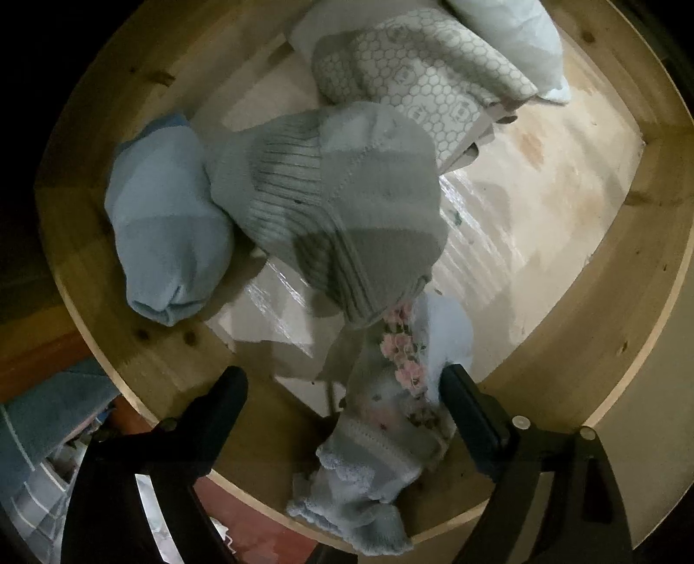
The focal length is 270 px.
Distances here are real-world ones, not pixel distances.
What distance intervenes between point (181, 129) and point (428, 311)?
145 millimetres

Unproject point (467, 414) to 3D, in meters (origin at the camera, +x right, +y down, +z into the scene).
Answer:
(0.041, 0.040, 0.076)

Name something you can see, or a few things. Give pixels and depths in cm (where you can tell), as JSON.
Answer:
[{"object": "wooden drawer", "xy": [577, 330]}, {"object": "light blue roll", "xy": [169, 226], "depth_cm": 8.1}, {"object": "honeycomb-patterned cloth", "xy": [417, 74], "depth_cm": 6.7}, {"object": "grey ribbed garment", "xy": [343, 204], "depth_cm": 7.0}]

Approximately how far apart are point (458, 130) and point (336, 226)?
62mm

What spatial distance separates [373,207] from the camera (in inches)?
2.74

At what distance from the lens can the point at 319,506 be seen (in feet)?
0.26

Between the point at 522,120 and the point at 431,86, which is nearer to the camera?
the point at 431,86

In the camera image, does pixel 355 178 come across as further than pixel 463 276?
No

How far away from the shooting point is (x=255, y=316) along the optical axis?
12.5cm

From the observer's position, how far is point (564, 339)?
0.310 feet

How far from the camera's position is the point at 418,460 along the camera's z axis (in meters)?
0.09

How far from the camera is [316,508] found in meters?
0.08

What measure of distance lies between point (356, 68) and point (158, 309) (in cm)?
11.8

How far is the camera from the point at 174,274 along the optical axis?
83mm

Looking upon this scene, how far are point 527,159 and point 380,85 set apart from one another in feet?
0.26

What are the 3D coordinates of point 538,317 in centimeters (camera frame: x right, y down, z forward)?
(9.8, 1.2, 11.0)

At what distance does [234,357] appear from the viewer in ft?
0.43
